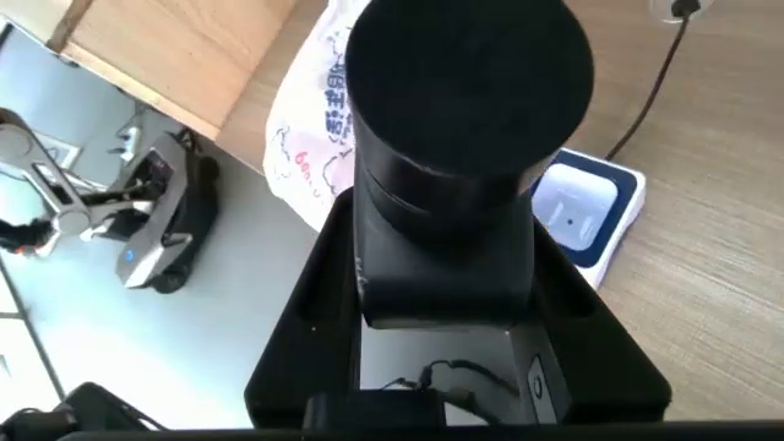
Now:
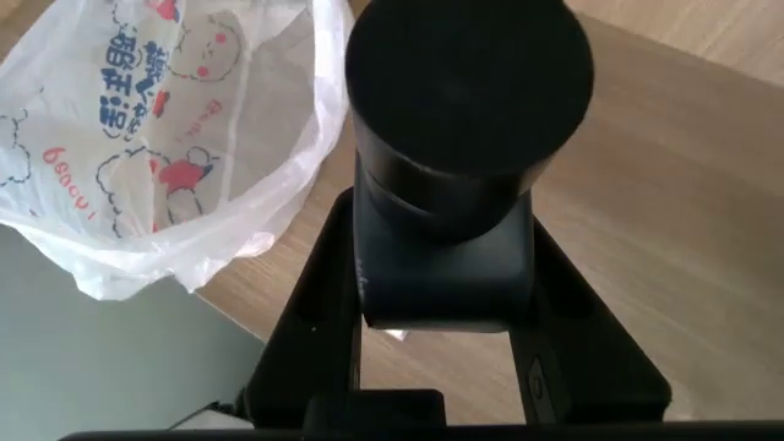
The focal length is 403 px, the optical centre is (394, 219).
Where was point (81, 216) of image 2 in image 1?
[316, 204]
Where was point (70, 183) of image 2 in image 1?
[309, 178]
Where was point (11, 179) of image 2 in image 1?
[282, 175]
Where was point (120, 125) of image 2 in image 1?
[338, 132]
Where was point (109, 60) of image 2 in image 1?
[329, 84]
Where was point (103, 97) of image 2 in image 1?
[327, 112]
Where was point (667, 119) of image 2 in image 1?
out of view
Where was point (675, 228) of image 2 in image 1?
out of view
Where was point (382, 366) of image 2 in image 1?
hidden
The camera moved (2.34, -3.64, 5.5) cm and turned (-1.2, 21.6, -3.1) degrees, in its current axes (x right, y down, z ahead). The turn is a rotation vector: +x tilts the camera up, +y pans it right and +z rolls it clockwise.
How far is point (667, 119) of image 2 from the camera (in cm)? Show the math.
Match in image 1: out of view, so can't triangulate
Estimated depth: about 38.5 cm
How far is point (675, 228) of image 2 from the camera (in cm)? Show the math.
Match in image 1: out of view, so can't triangulate
Estimated depth: about 37.0 cm
